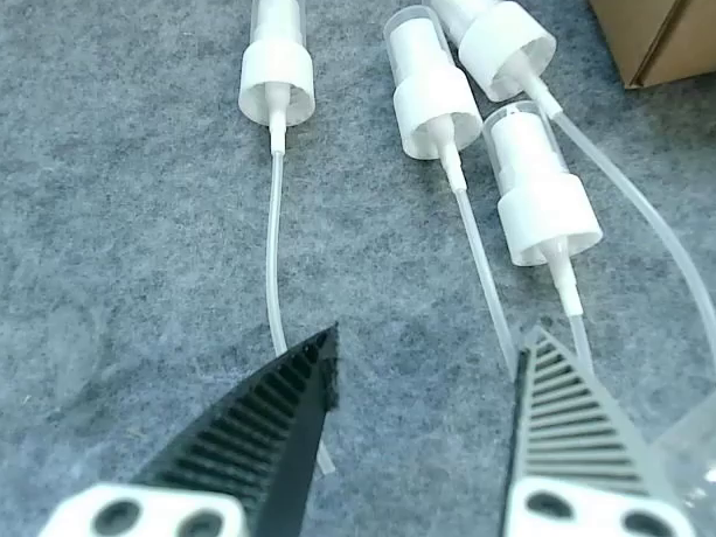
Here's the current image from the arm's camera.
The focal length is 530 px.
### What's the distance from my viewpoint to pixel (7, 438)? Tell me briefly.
Maybe 154 mm.

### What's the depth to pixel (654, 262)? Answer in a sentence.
It's roughly 146 mm from the lens.

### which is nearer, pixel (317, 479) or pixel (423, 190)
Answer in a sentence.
Pixel (317, 479) is in front.

